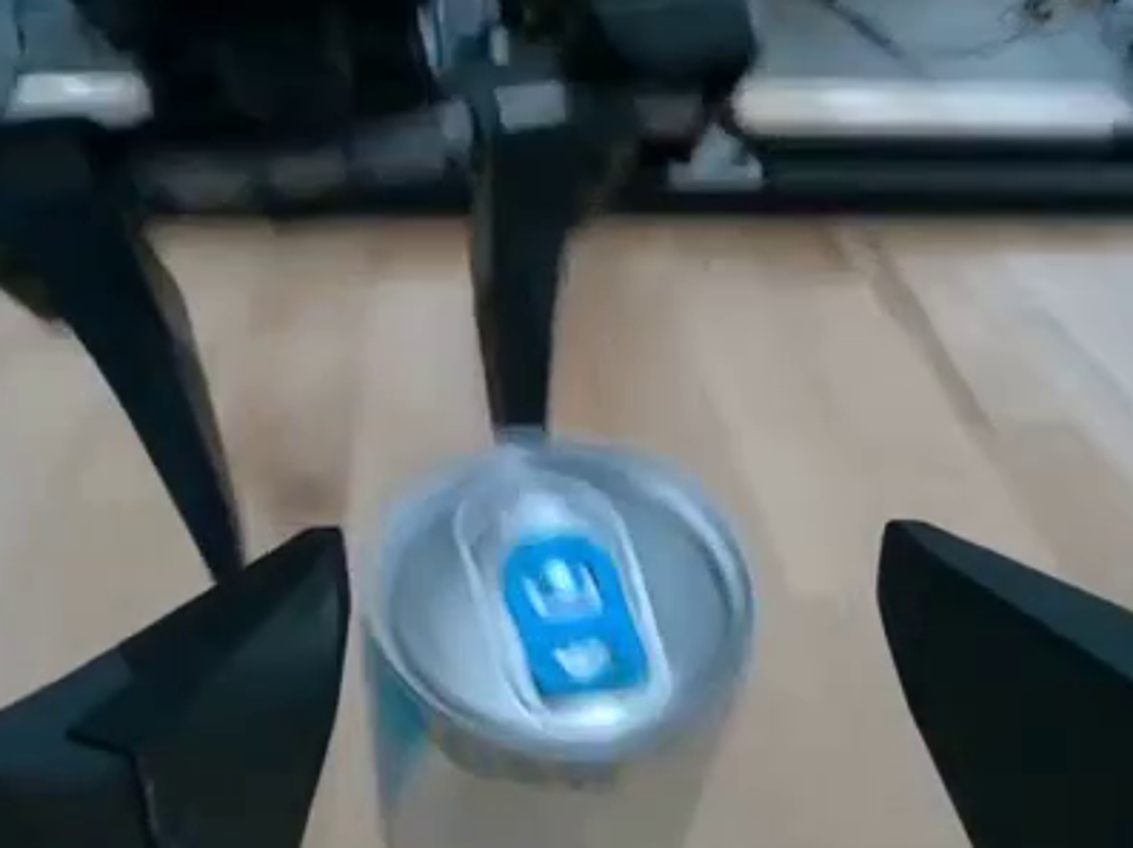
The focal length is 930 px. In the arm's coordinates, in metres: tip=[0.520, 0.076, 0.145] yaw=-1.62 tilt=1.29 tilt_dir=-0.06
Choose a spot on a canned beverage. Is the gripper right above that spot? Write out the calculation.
Canned beverage: at (560, 615)
Where the gripper would land: (596, 635)
Gap right in the image ≈ -0.004 m
Gap up in the image ≈ 0.004 m
Image right, in the arm's axes = (cos(yaw), sin(yaw)) = (cos(-1.62), sin(-1.62)) = (-0.049, -0.999)
Image up, in the arm's axes = (-sin(yaw), cos(yaw)) = (0.999, -0.049)
Move = gap right × image right + gap up × image up = -0.004 × (-0.049, -0.999) + 0.004 × (0.999, -0.049) = (0.004, 0.004) m
Target = tip + move = (0.520, 0.076) + (0.004, 0.004) = (0.524, 0.080) m
Distance to move = √(0.004² + 0.004²) = 0.006 m
Lined up (within 0.02 m)? 0.006 < 0.02, so yes
